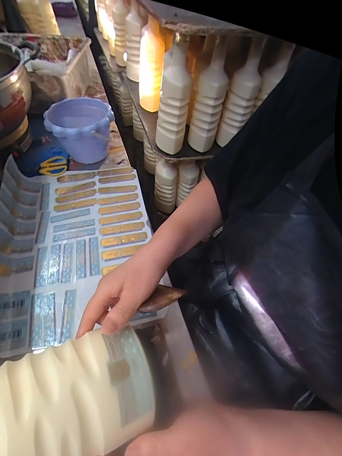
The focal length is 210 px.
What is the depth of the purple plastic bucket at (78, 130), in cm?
54.9
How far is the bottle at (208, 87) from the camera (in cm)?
52.5
